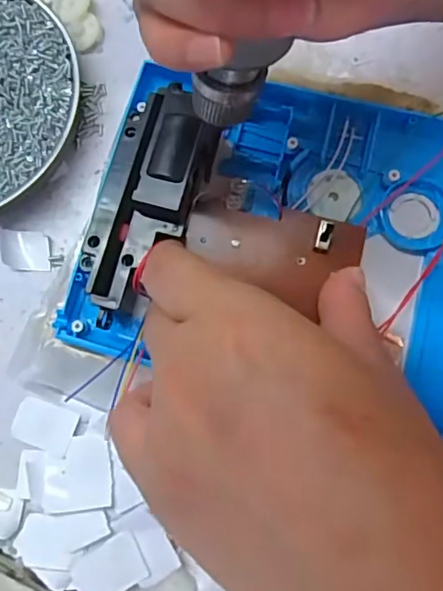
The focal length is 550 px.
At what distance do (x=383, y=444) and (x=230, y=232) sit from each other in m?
0.113

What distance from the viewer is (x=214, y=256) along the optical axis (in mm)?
236

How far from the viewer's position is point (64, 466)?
0.260 metres

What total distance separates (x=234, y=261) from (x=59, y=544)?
144 millimetres

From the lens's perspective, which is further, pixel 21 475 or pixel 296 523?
pixel 21 475

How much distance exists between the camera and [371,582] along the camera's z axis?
14.1 cm

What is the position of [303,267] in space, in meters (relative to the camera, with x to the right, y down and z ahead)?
(0.033, -0.013, 0.236)

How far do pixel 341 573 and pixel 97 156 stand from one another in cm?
21.4

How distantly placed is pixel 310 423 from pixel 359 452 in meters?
0.013

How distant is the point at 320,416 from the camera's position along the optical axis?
0.494 ft

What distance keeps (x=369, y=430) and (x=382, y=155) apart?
0.138m

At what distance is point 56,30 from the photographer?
25.9cm

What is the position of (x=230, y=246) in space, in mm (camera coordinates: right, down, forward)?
(3, -21, 236)

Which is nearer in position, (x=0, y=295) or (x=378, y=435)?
(x=378, y=435)

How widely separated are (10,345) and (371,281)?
171 millimetres

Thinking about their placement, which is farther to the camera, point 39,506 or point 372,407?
point 39,506

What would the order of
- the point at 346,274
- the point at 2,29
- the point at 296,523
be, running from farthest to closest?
the point at 2,29 → the point at 346,274 → the point at 296,523

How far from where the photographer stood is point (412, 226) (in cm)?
25.1

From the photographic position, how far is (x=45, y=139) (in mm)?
259

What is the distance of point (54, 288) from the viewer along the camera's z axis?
247 mm

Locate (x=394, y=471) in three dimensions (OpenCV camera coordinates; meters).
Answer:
(0.041, 0.041, 0.147)

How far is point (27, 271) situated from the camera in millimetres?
272

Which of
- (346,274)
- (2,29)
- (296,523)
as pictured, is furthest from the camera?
(2,29)
